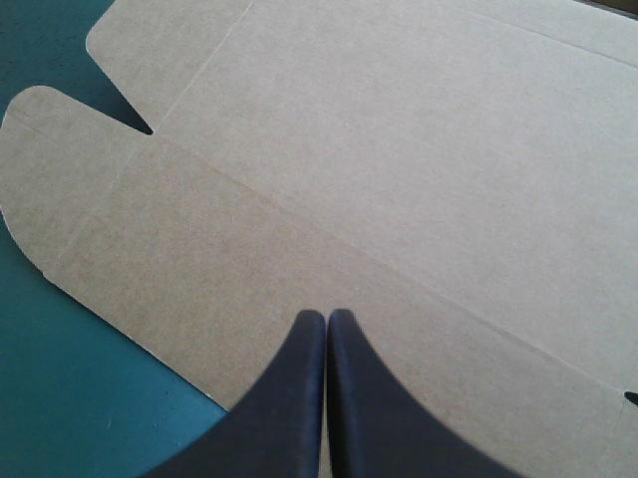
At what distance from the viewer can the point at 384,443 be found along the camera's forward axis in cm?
6.7

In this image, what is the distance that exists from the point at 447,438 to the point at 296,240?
0.745 ft

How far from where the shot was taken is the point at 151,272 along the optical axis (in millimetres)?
279

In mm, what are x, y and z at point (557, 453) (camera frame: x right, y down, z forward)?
(109, 108, 226)

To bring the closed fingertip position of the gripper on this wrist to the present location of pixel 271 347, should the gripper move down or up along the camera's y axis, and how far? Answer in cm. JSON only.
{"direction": "down", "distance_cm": 3.6}

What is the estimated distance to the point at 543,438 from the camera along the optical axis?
0.753 ft

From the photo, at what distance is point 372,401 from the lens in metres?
0.079

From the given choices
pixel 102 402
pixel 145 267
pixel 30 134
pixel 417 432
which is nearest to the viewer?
pixel 417 432

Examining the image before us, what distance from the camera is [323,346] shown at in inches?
3.92

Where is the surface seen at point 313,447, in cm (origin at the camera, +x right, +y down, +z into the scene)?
(-0.1, 3.1, 6.7)

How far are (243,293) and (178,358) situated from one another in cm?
4.7

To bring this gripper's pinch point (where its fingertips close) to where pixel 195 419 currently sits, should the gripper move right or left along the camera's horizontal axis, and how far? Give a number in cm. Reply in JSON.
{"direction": "left", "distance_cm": 5.9}

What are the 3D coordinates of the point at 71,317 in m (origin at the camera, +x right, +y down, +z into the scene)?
(-0.130, 0.054, 0.262)

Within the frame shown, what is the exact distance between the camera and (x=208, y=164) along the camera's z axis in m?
0.326

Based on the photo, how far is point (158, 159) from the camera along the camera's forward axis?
32.9 centimetres

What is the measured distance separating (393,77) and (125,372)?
0.245 meters

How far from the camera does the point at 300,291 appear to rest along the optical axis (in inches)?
10.73

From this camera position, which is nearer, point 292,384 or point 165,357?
point 292,384

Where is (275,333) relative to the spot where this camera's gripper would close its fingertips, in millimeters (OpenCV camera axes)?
(-24, 30, 136)

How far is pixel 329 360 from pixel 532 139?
0.833 feet

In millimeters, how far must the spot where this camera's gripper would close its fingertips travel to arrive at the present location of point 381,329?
143

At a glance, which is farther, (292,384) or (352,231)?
(352,231)

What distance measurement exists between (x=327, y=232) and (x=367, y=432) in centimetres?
22.8

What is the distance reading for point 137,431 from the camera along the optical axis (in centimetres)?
23.0

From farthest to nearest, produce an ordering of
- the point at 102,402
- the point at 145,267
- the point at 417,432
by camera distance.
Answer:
the point at 145,267
the point at 102,402
the point at 417,432

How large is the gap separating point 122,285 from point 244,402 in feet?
0.710
